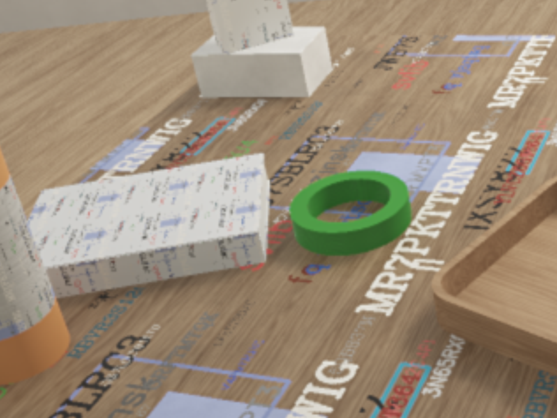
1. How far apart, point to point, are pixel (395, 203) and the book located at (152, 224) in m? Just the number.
0.216
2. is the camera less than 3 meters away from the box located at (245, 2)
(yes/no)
yes
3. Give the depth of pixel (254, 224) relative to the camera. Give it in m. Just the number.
0.872
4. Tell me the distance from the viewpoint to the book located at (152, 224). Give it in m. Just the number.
0.909
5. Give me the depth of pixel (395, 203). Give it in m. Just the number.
0.869
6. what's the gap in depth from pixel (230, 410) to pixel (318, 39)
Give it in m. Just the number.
0.466
